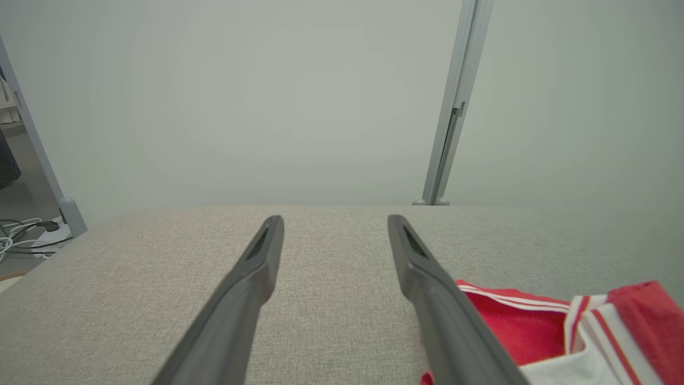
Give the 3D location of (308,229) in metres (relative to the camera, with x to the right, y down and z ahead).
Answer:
(-0.046, 0.034, 0.345)

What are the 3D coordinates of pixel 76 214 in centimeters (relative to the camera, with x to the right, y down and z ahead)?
(-71.9, 2.9, 67.4)

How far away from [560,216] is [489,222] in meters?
0.14

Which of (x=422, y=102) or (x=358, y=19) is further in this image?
(x=422, y=102)

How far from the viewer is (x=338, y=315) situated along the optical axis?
0.726ft

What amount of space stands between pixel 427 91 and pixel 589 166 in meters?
0.55

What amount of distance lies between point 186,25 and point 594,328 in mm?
730

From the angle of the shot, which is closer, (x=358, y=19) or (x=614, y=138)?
(x=358, y=19)

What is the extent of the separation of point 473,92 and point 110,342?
0.76 m

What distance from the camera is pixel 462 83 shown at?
2.036 ft

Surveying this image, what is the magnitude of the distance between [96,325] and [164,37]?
0.56 metres

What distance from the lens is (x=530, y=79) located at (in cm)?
62.4

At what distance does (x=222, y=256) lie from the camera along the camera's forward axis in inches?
11.34

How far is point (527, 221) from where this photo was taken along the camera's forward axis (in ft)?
1.29

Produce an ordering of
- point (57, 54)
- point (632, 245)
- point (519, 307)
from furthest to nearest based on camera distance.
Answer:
1. point (57, 54)
2. point (632, 245)
3. point (519, 307)

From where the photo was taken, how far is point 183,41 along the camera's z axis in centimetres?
52.6

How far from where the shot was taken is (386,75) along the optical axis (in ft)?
1.94

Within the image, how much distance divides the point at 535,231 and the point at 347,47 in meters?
0.50

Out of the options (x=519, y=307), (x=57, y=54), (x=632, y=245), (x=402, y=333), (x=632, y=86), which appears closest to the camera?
(x=519, y=307)

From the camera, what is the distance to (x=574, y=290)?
0.26 metres

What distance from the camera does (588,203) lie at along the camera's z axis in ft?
2.59

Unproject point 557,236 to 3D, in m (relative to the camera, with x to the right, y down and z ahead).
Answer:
(0.296, 0.045, 0.354)
